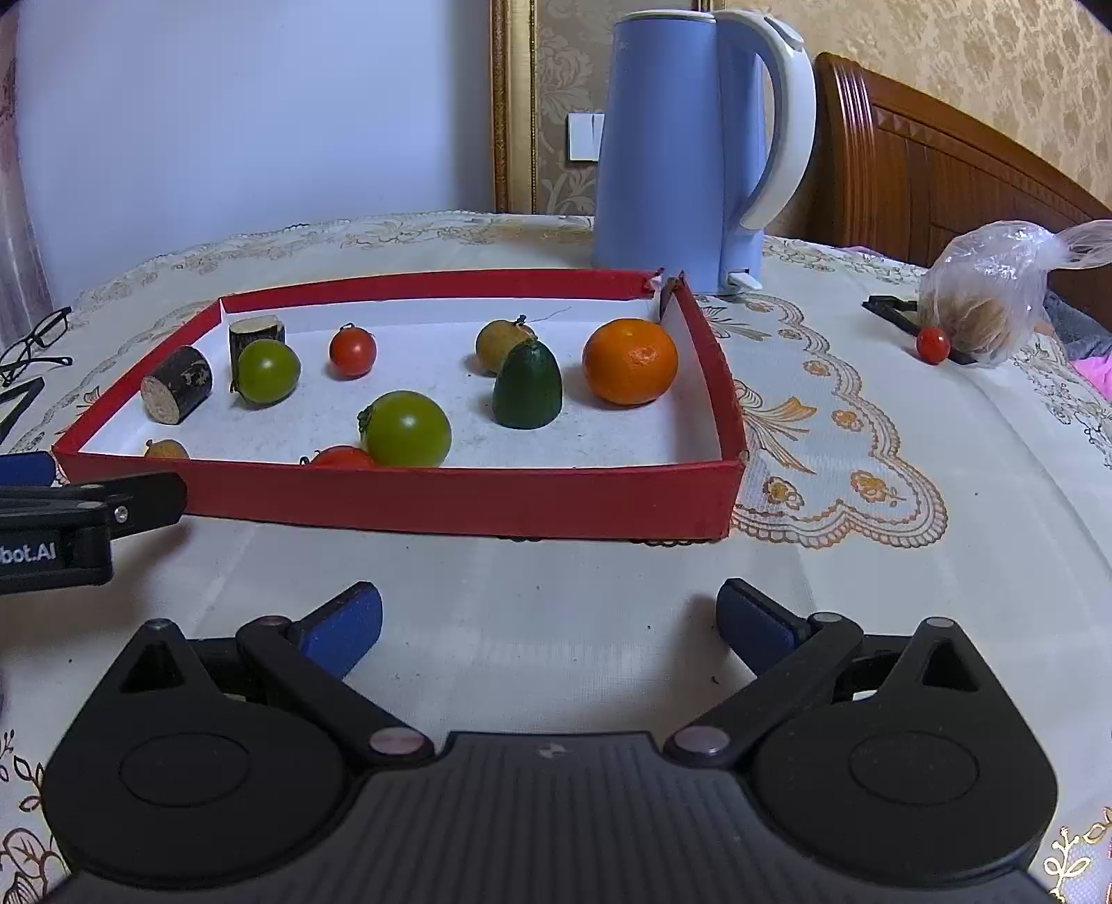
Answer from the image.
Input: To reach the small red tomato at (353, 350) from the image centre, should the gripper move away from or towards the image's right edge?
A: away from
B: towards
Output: A
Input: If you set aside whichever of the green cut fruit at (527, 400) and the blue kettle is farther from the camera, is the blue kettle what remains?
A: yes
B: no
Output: B
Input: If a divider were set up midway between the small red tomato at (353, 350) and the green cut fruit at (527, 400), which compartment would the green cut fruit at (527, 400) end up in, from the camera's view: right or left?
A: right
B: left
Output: A
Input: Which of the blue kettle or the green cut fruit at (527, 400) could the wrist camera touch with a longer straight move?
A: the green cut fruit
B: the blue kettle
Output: B
